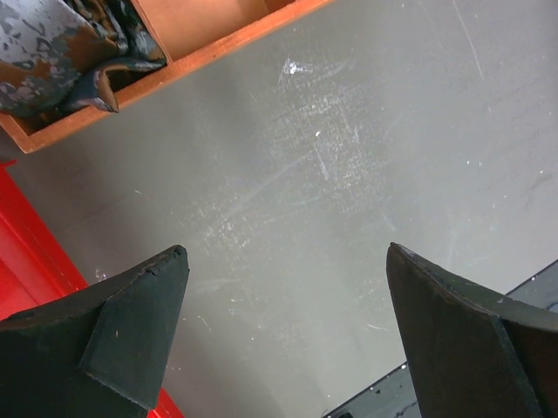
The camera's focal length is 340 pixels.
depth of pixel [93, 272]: 24.8 cm.
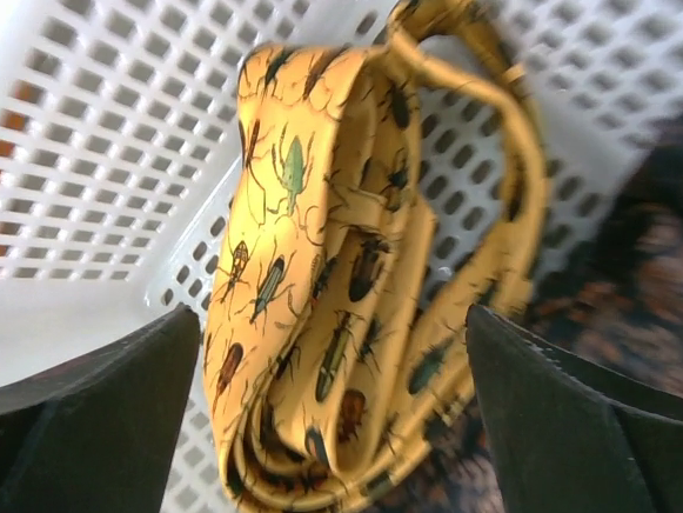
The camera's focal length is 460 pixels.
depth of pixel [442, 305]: 17.5 cm.
